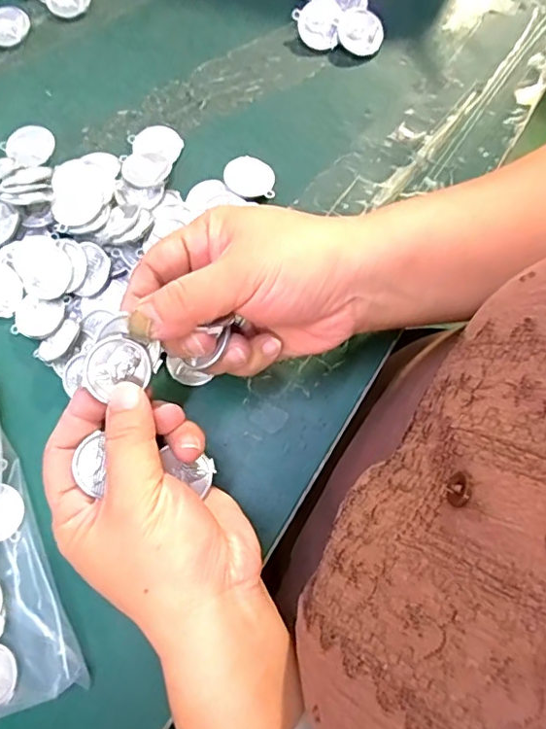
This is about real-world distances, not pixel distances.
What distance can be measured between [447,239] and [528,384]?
0.278 feet

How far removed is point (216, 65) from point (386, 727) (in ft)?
1.209

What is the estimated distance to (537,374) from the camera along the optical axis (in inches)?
7.57

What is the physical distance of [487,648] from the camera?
0.153m

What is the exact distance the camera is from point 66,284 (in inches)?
11.84

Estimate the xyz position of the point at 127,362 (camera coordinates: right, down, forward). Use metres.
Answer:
(-0.064, -0.001, 0.234)

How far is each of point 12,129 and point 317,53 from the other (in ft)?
0.654

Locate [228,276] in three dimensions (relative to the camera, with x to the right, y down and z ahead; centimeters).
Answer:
(-1.9, -3.6, 22.5)

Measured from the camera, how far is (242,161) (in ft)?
1.097

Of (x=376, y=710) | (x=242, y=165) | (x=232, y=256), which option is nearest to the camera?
(x=376, y=710)

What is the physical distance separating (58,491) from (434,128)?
0.992 feet

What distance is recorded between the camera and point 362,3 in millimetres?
363

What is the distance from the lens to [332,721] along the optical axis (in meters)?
0.175

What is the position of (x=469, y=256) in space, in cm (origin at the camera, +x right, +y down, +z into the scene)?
(8.9, -4.9, 25.6)

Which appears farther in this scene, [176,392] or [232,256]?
[176,392]

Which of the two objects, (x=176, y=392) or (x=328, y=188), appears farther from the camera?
(x=328, y=188)

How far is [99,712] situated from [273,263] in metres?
0.228

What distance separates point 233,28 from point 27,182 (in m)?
0.171

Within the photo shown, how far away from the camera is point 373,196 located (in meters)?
0.334

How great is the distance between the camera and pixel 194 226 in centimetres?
25.2

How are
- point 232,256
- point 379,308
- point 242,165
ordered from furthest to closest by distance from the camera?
point 242,165 > point 379,308 > point 232,256

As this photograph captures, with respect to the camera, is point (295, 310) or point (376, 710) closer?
point (376, 710)

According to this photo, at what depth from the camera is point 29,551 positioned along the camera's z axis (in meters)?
0.270
